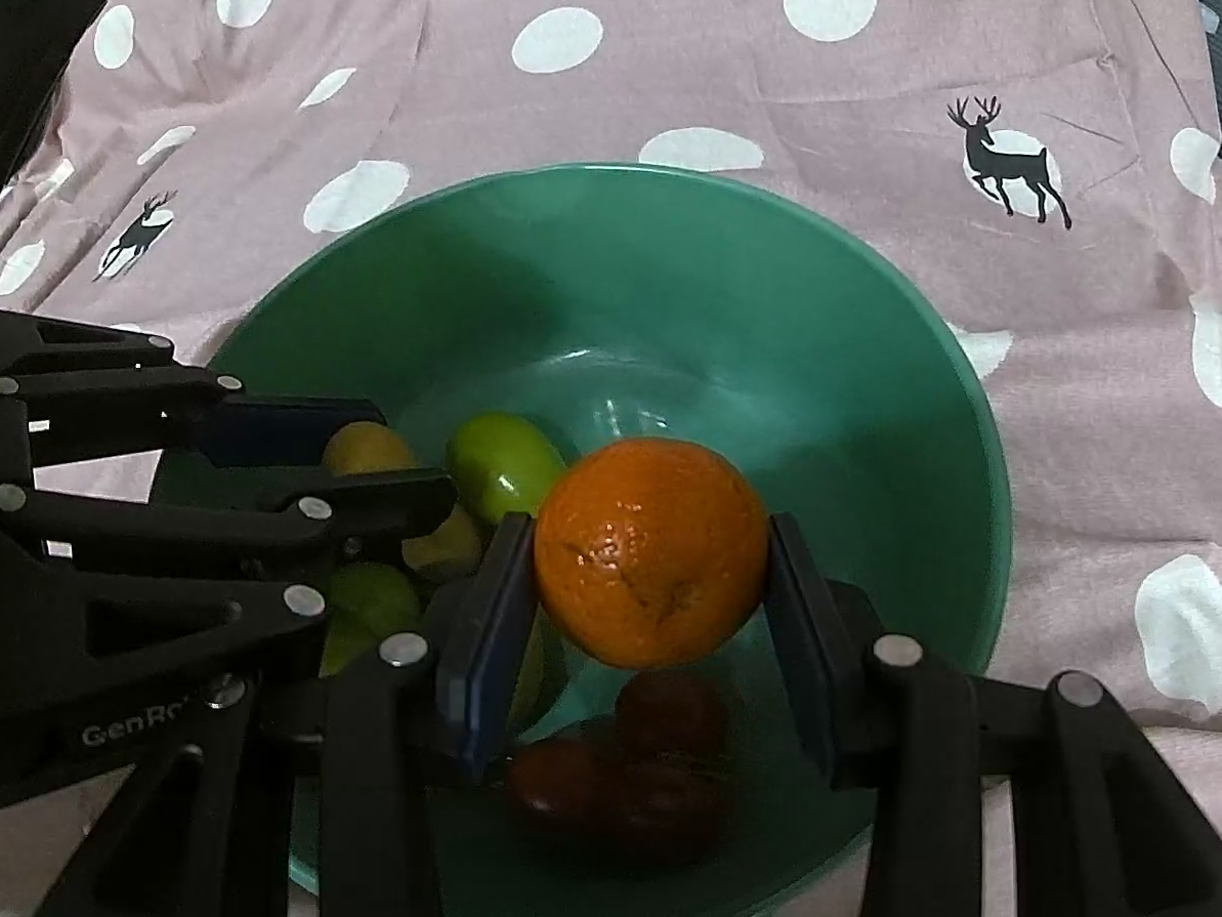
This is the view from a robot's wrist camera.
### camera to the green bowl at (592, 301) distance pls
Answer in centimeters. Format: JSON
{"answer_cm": 21.7}

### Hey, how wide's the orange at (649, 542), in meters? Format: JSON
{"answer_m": 0.039}

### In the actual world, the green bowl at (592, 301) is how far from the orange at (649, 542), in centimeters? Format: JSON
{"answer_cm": 13.3}

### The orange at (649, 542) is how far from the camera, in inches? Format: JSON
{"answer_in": 3.8}

